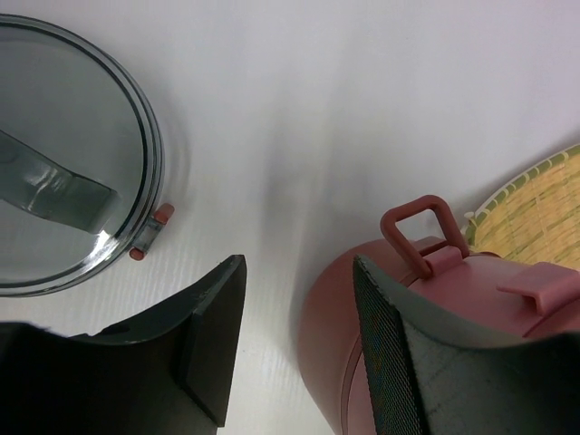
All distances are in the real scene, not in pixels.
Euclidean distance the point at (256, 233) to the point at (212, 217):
3 cm
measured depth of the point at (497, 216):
30 cm
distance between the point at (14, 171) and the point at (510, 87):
36 cm
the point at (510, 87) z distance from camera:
31 cm
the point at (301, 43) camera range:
25 cm
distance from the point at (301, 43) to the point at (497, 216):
22 cm
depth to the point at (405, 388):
8 cm
